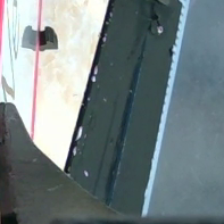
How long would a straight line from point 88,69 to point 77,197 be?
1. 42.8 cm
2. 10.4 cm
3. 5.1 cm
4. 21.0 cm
1. 42.8 cm
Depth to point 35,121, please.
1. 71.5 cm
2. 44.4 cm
2. 44.4 cm
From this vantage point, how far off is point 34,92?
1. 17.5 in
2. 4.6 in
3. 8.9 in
1. 17.5 in
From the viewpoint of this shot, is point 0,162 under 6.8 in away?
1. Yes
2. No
1. Yes
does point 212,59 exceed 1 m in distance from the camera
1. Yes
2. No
2. No
